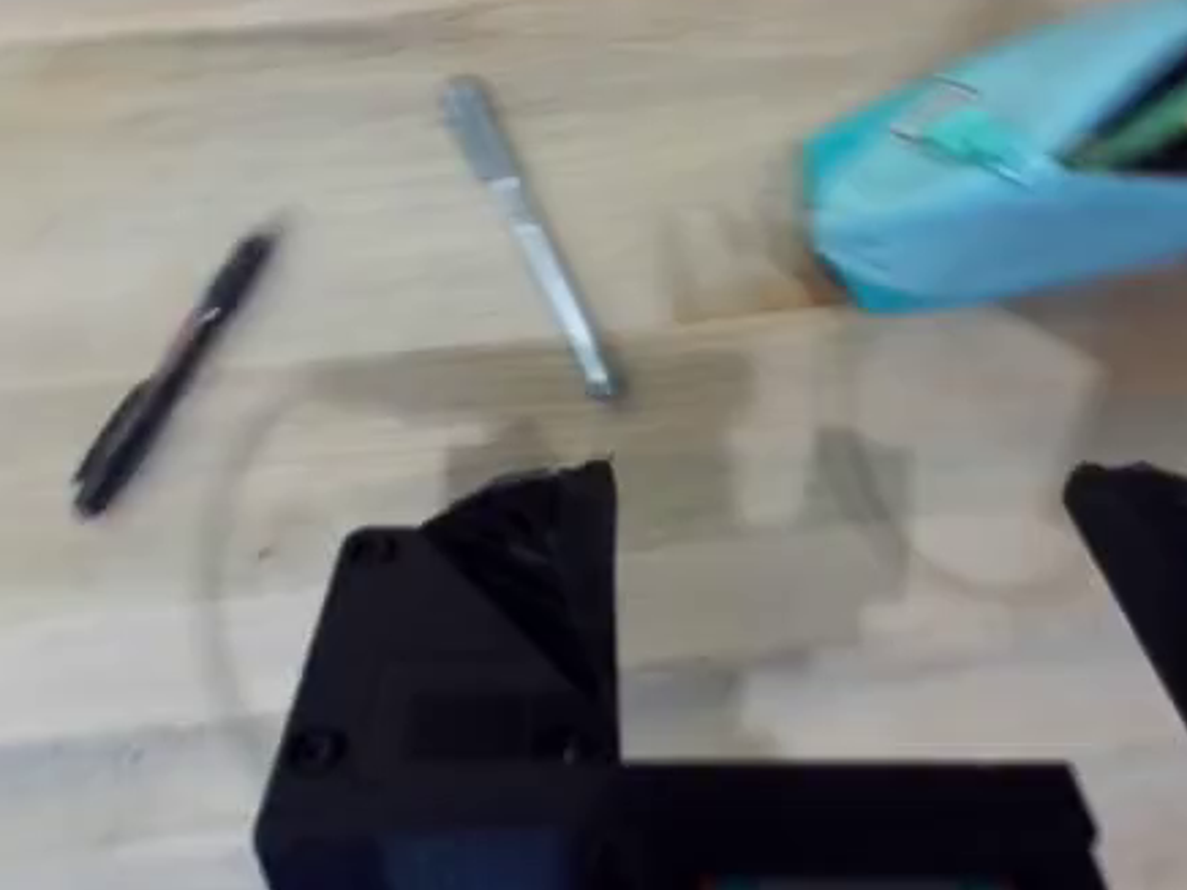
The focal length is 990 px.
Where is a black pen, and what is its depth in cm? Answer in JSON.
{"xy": [112, 461], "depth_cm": 38.1}
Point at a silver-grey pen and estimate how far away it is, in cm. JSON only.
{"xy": [469, 110], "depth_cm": 40.0}
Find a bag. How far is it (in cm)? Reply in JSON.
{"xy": [959, 210], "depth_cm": 33.9}
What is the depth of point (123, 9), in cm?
39.3
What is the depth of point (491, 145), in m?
0.40
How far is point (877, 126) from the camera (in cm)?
39.1
